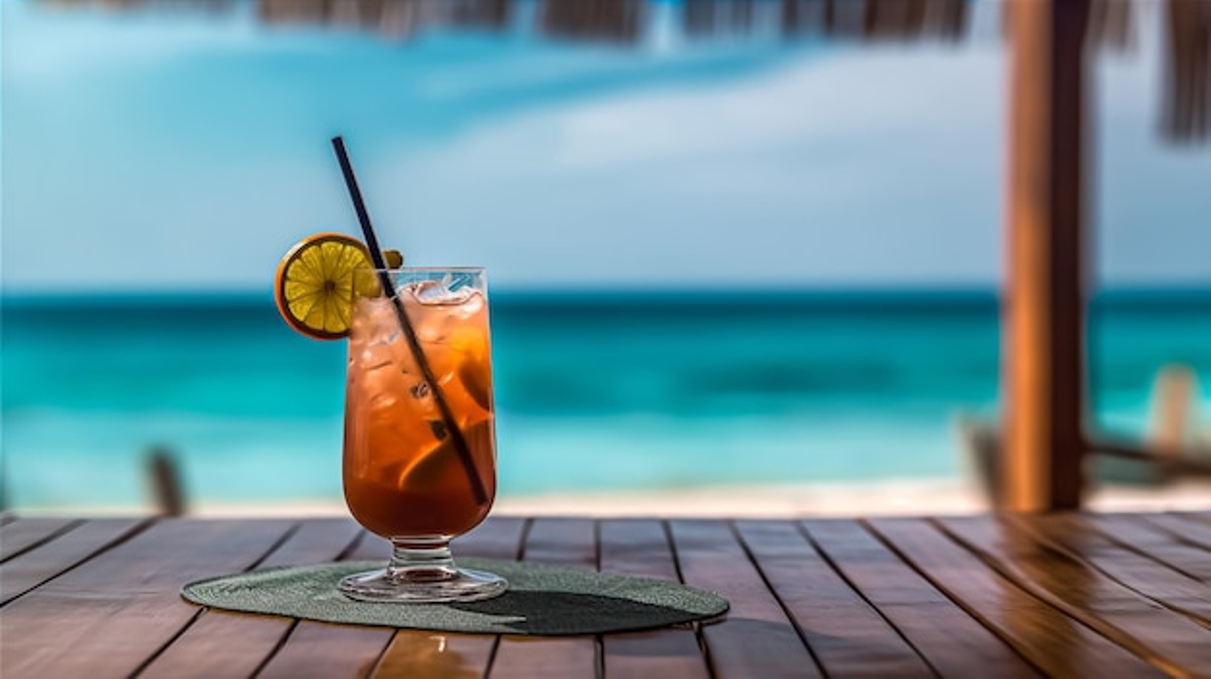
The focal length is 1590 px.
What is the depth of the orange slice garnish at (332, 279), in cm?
119.6
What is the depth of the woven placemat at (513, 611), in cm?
111.5
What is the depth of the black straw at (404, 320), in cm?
118.1
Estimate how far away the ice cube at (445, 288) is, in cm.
119.7
